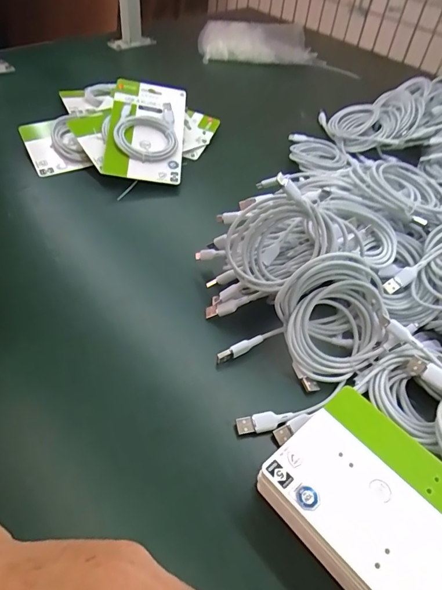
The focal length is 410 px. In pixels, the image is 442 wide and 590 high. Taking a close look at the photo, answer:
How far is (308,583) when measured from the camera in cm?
27.3

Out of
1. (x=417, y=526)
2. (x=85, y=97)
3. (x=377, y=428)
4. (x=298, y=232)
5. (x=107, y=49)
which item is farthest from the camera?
(x=107, y=49)

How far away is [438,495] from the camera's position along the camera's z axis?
0.27m

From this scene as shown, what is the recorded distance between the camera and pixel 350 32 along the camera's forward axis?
118.8 centimetres

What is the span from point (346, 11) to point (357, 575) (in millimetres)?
1344

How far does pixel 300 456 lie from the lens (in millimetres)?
280

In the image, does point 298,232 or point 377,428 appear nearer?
point 377,428

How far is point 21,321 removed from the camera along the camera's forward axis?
2.713 ft

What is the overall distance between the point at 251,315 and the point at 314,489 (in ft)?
0.57

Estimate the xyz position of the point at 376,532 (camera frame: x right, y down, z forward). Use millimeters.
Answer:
(95, 145, 253)

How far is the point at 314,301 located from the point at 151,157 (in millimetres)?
300

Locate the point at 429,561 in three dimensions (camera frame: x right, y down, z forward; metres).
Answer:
(0.123, 0.157, 0.244)

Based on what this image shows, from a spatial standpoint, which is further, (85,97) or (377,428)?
(85,97)

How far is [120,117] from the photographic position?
0.53m

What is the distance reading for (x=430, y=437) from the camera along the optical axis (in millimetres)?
324

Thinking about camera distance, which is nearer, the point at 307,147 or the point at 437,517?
the point at 437,517

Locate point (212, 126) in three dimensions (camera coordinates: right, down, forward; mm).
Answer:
(-13, -243, 601)

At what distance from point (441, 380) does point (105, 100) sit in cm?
58.2

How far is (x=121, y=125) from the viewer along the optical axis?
0.53 metres

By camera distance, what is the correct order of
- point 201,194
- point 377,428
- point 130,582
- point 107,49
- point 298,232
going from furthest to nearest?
point 107,49
point 201,194
point 298,232
point 377,428
point 130,582

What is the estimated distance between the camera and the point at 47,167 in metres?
0.54

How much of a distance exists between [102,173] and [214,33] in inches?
16.27

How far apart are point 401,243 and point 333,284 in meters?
0.11
